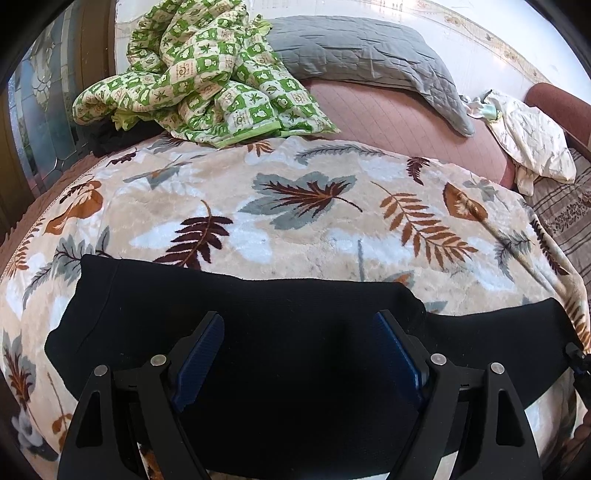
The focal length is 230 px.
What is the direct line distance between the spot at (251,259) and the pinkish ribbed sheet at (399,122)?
roughly 52.1 cm
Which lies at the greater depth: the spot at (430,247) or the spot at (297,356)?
the spot at (430,247)
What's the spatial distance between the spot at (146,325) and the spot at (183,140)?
roughly 43.5 cm
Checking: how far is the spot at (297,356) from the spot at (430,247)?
roughly 21.8 cm
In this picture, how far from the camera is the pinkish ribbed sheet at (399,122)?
roughly 47.1 cm
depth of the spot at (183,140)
roughly 41.3 cm
